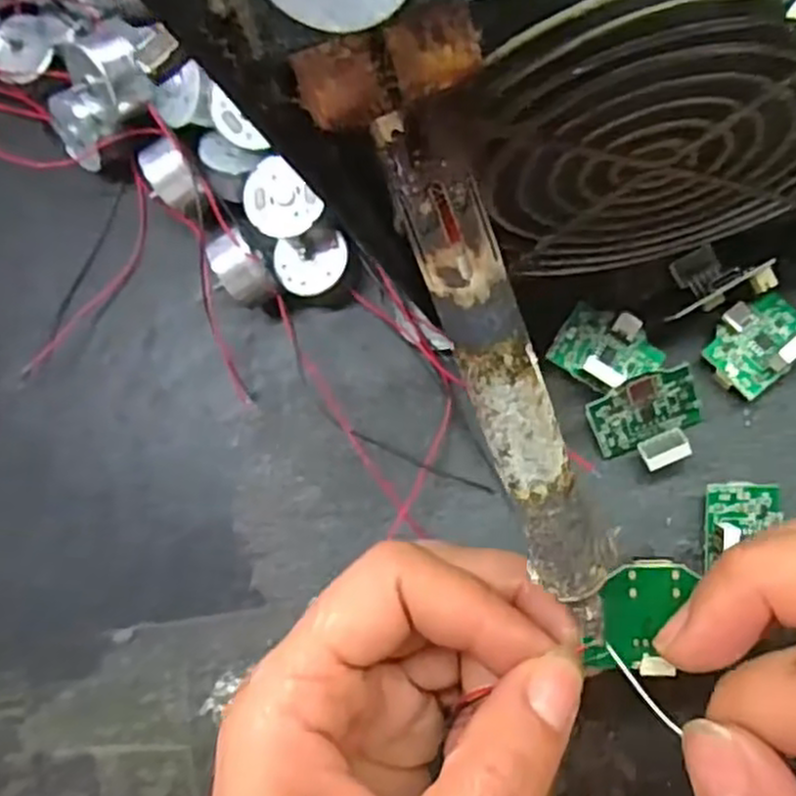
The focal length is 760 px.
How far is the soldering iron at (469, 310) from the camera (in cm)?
11.8
